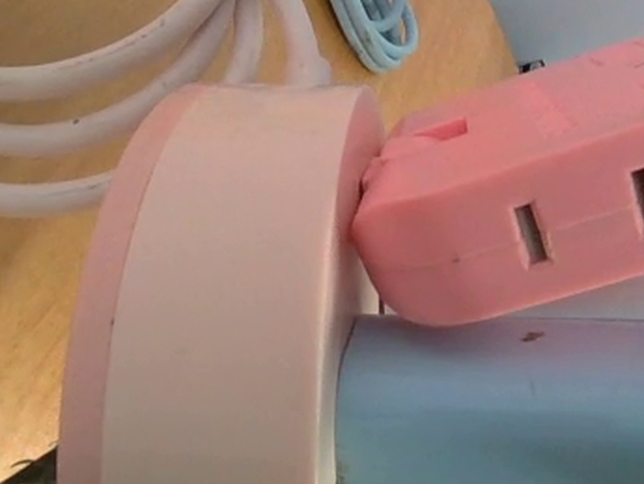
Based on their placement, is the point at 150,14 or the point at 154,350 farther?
the point at 150,14

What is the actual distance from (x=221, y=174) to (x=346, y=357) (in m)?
0.026

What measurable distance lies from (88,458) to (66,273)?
6.37 inches

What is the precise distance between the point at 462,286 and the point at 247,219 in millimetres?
25

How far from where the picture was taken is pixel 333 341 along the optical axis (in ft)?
0.264

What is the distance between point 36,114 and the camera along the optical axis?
22.9cm

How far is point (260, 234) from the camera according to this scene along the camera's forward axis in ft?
0.264

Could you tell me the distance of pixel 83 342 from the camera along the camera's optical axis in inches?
3.08

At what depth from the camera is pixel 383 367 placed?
0.085m

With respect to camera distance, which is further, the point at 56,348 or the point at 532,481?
the point at 56,348

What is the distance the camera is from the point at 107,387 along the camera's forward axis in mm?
76

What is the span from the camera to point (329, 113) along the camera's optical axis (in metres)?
0.094

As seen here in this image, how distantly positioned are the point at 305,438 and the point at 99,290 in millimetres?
27

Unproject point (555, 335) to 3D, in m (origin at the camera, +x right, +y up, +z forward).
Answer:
(0.028, -0.011, 0.086)

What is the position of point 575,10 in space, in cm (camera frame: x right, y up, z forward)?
(24.5, 22.3, 68.0)

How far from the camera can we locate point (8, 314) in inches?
8.28

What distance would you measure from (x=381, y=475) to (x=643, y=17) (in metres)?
0.700

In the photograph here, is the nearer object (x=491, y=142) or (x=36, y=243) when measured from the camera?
(x=491, y=142)

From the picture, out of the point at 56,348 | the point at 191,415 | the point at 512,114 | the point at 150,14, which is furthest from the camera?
the point at 150,14

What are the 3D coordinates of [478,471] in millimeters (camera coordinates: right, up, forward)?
(17, -25, 79)

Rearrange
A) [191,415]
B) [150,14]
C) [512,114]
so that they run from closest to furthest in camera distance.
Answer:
[191,415]
[512,114]
[150,14]

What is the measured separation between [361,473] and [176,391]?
0.023 m

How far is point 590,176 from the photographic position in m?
0.077
